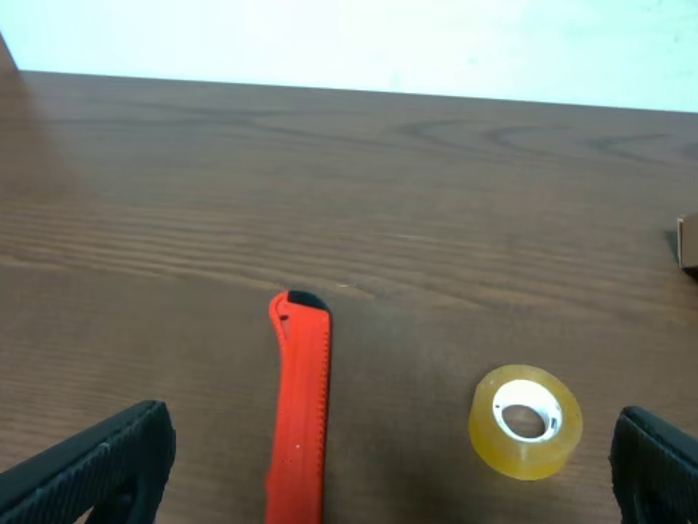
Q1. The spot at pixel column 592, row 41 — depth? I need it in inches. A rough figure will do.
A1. roughly 19 in

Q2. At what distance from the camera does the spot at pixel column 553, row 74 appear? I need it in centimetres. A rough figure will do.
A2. roughly 51 cm

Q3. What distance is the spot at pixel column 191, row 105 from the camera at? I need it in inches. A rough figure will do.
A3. roughly 22 in

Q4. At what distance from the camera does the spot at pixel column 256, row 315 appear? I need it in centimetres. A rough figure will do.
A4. roughly 31 cm

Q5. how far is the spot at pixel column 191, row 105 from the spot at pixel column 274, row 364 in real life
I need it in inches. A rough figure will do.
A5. roughly 15 in

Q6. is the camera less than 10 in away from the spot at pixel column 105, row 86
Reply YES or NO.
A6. NO

